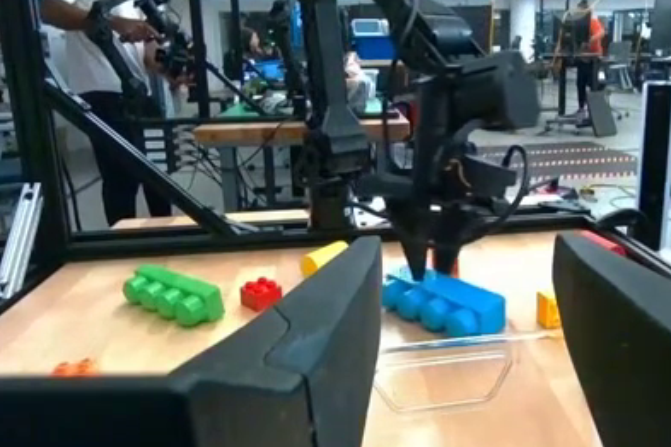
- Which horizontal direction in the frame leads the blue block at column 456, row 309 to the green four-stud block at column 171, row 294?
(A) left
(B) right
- (A)
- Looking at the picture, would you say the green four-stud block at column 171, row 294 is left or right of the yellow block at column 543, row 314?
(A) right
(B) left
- (B)
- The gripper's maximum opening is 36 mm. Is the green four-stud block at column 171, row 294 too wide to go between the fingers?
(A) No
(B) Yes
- (B)
